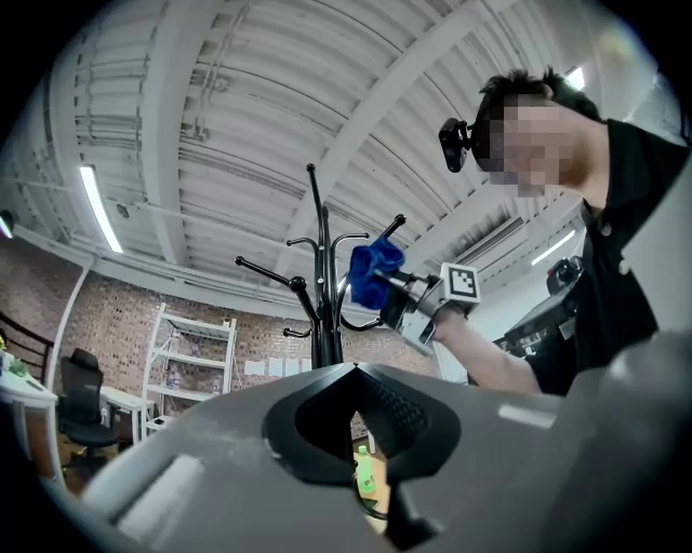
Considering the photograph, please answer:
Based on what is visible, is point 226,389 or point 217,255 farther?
point 217,255

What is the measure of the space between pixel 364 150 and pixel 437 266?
2454 mm

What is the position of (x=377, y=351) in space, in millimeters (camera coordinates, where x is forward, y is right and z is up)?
(3620, 618, -1621)

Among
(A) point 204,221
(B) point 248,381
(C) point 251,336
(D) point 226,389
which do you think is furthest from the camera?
(C) point 251,336

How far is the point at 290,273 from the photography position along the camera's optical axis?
267.0 centimetres

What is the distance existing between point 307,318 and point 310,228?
178.3 cm

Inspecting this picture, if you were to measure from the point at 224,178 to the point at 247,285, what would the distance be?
1503mm

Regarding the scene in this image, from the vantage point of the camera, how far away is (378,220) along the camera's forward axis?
2.018 m

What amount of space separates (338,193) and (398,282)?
168.2 cm

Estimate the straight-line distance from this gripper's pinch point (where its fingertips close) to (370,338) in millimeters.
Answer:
3841

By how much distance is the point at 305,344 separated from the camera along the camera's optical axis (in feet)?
9.125

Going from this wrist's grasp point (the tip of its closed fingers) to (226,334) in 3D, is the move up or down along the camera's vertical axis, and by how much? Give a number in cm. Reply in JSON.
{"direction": "down", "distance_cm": 65.9}

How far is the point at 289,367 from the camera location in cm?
240.1

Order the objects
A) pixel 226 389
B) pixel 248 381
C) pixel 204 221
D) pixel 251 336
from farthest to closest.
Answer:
pixel 251 336
pixel 248 381
pixel 204 221
pixel 226 389

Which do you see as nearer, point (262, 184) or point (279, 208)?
point (262, 184)

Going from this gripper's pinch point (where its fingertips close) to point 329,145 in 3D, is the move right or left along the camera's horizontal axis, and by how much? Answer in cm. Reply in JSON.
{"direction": "left", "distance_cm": 20.6}

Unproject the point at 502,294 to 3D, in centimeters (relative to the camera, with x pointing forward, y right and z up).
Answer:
(338.4, 394.5, -32.0)

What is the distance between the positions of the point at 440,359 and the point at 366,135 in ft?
18.220

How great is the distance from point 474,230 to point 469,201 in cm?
71.9

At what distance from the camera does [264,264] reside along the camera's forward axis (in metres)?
2.455

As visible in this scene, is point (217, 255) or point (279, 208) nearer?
point (279, 208)

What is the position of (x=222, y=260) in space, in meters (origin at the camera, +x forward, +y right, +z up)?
(2.226, -2.073, 0.343)

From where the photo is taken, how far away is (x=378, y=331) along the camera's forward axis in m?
3.979

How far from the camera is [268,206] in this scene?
5.433ft

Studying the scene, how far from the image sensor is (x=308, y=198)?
4.930 ft

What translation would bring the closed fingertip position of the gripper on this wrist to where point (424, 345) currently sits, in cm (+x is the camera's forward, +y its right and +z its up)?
(14.0, 11.3, -5.2)

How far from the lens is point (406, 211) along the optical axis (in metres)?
1.910
